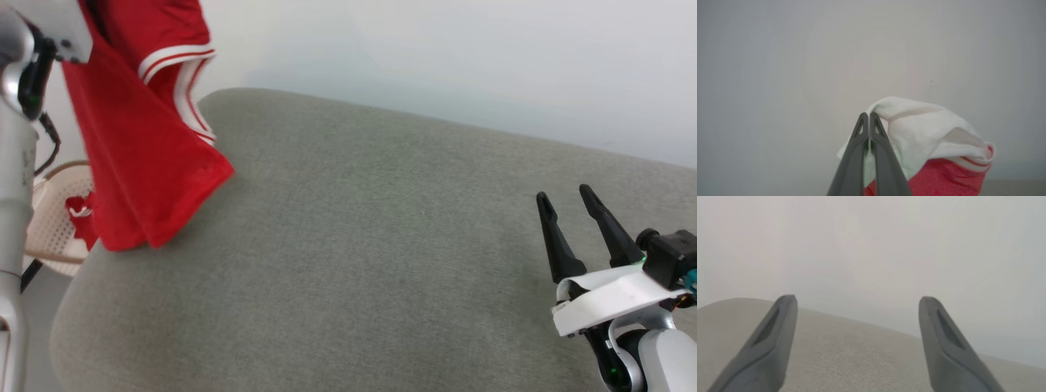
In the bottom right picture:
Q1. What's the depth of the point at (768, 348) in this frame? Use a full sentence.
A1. The point at (768, 348) is at a depth of 8.6 centimeters.

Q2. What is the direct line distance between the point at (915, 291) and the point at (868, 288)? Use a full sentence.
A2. From the point at (915, 291) to the point at (868, 288) it is 9.7 centimeters.

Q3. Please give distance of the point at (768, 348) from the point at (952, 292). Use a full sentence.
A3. The straight-line distance between the point at (768, 348) and the point at (952, 292) is 49.4 centimeters.

